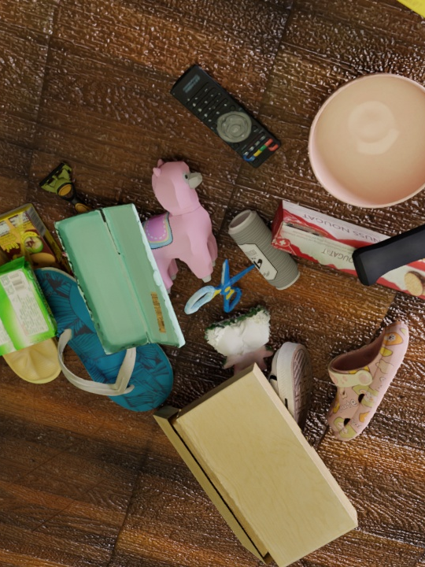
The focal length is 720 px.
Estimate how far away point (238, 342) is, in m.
0.979
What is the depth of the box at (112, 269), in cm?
89.7
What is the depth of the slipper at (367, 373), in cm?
98.7
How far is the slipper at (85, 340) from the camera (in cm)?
99.2
